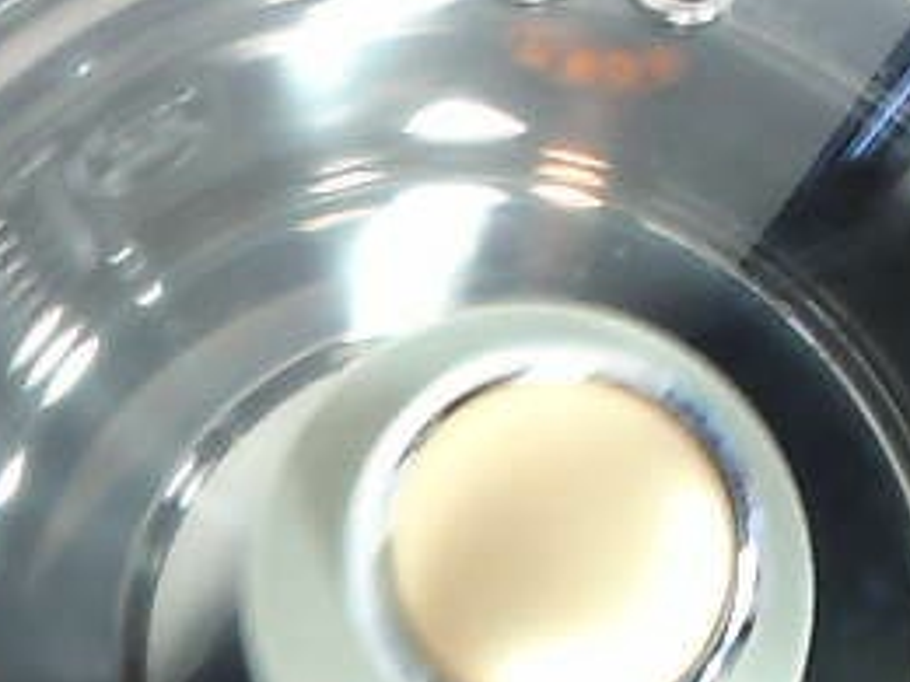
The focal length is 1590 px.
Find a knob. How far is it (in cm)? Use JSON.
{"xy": [554, 578], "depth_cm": 17.4}
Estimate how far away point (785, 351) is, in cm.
32.0
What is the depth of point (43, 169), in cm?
24.9
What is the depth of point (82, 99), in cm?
24.5
